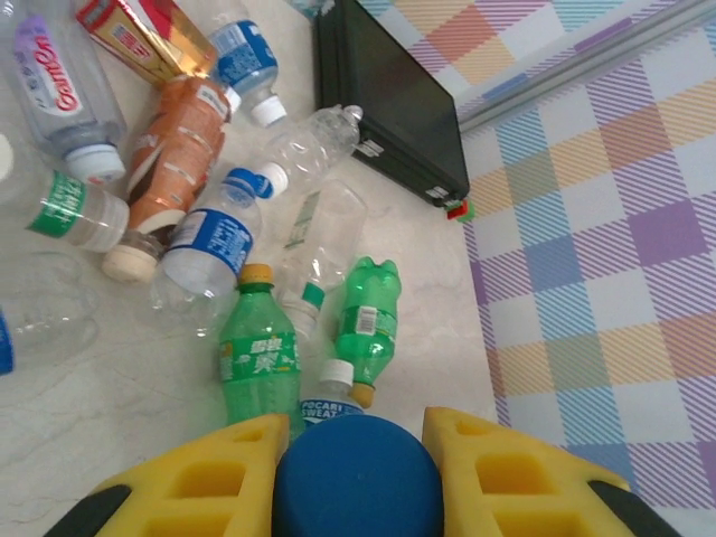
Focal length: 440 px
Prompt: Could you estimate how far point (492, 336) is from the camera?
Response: Estimated at 0.841m.

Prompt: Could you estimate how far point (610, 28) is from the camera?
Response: Estimated at 0.741m.

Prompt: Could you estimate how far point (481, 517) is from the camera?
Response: Estimated at 0.055m.

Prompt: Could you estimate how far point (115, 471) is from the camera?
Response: Estimated at 0.280m.

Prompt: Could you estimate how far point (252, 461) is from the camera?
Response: Estimated at 0.069m.

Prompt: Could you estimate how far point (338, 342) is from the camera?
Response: Estimated at 0.452m.

